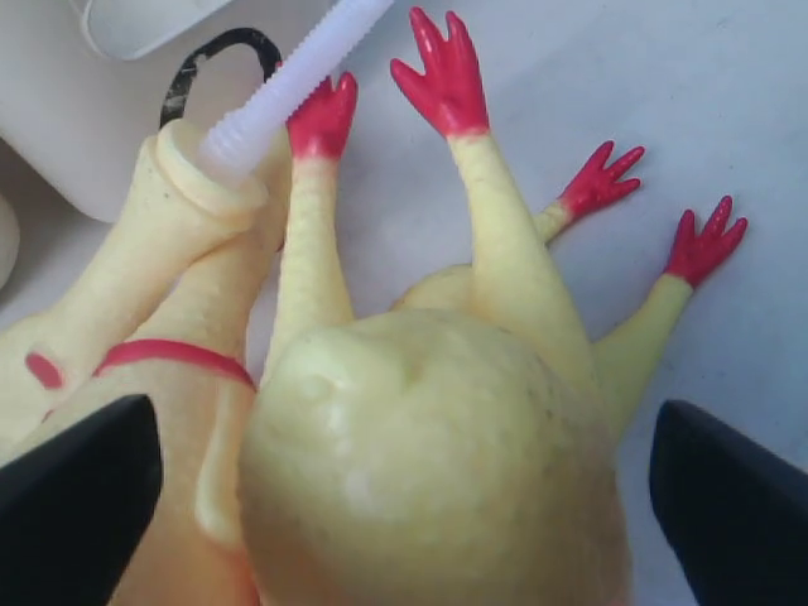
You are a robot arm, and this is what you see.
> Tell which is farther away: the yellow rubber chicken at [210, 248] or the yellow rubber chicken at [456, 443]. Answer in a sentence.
That's the yellow rubber chicken at [210, 248].
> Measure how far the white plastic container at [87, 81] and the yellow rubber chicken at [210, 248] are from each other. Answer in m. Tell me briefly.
Somewhere around 0.077 m.
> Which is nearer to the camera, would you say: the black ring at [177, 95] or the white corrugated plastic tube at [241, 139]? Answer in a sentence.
I'd say the white corrugated plastic tube.
